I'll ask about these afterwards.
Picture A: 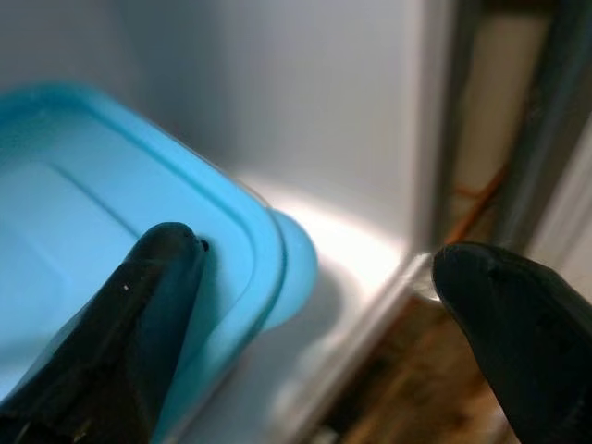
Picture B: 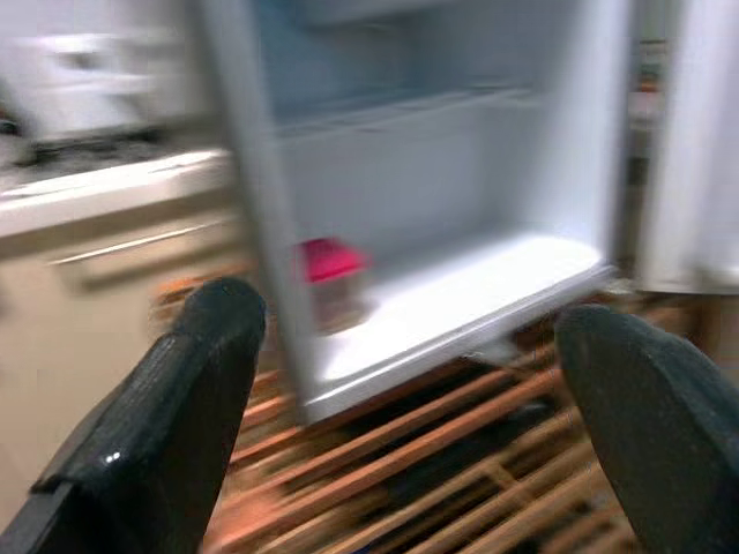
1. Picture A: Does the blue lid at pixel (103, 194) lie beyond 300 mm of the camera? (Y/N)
N
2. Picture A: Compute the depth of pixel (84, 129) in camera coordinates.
151 mm or so.
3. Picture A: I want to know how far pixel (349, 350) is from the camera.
163 mm from the camera.
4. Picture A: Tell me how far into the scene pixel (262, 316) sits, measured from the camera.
Its depth is about 97 mm.
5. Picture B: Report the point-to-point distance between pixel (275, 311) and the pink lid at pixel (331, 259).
The distance is about 121 mm.
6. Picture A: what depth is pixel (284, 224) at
It's about 116 mm away.
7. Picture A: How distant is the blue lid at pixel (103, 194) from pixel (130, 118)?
~36 mm
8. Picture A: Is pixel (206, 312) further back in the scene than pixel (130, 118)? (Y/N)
N
